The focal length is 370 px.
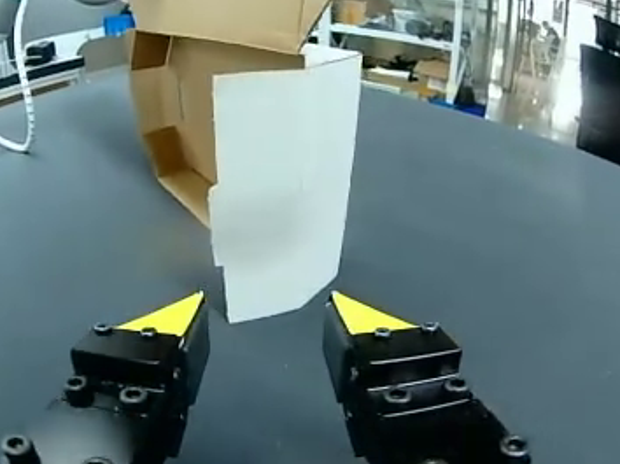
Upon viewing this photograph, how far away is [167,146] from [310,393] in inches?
10.30

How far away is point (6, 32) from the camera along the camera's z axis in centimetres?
29.8

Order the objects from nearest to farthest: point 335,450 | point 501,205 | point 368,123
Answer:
1. point 335,450
2. point 501,205
3. point 368,123

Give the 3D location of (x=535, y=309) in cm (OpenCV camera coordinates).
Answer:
(14.8, 5.7, 20.8)

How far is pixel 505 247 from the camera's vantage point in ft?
0.86

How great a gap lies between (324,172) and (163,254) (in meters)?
0.13

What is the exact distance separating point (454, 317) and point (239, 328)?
0.12 meters

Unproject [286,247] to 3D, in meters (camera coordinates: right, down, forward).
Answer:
(-0.012, 0.008, 0.184)

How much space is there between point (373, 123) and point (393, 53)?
2.79 metres

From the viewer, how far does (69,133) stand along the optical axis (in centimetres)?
41.0

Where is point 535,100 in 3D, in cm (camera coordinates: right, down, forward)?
(267.8, -137.8, 352.8)

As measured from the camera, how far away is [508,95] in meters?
3.65

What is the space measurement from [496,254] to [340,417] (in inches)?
6.82

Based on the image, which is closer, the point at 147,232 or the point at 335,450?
the point at 335,450

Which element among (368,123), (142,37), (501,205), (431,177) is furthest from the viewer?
(368,123)

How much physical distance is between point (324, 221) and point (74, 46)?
251.6 cm

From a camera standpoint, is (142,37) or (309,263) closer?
(309,263)

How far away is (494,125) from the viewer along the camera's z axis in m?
0.52

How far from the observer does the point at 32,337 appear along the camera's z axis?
0.16m

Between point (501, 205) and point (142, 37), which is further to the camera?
point (501, 205)

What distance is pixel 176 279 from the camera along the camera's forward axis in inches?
8.64

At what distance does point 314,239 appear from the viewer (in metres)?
0.20

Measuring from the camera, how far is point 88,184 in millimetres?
304
